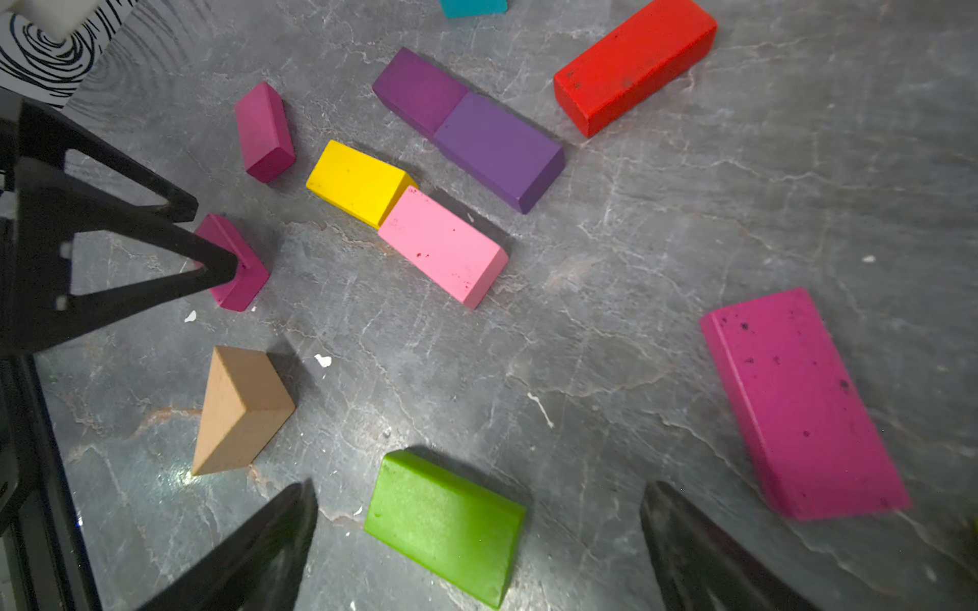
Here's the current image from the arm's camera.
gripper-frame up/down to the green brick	40 millimetres down
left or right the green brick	Left
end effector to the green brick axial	19 millimetres
